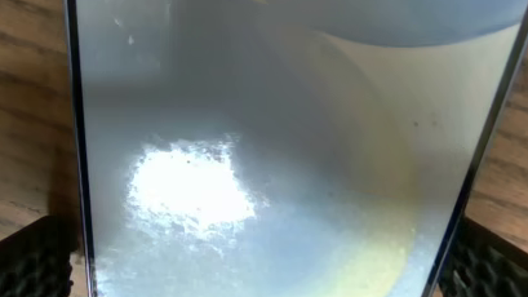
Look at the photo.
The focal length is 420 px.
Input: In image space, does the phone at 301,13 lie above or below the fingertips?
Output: Above.
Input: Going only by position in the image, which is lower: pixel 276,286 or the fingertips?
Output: Pixel 276,286.
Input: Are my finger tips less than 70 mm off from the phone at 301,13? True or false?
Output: True.
